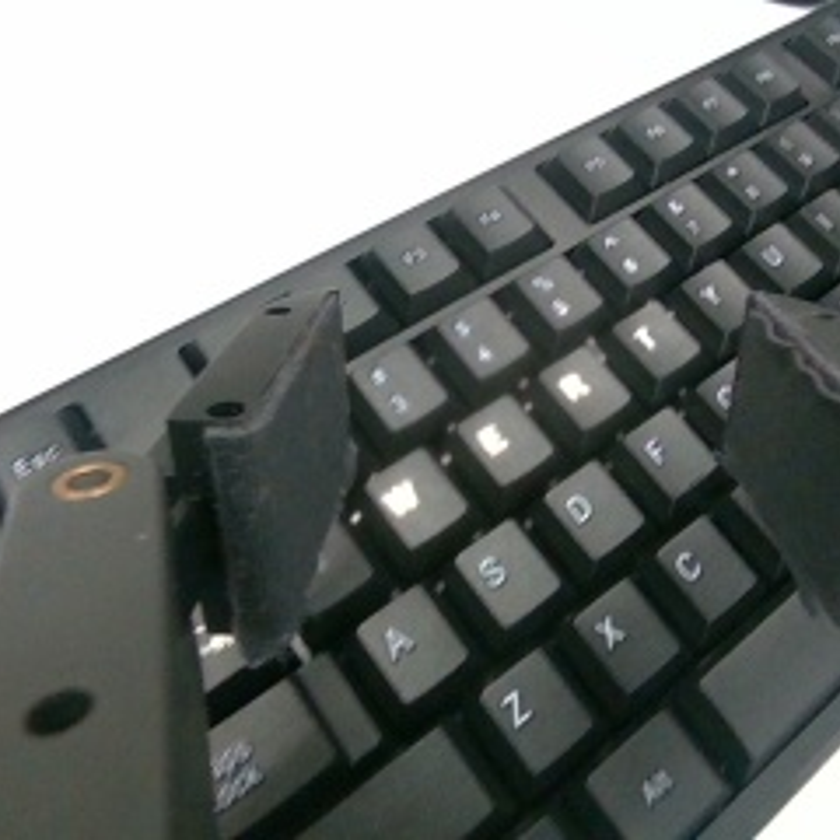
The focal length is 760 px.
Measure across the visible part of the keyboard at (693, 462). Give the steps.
Physical size ≈ 13.1 cm
Opposite edges: (536, 147), (835, 745)
Size in the image = √((835 − 536)² + (745 − 147)²) = 669 px
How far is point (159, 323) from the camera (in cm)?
15.8
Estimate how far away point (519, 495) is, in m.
0.133
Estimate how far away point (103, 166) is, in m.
0.175
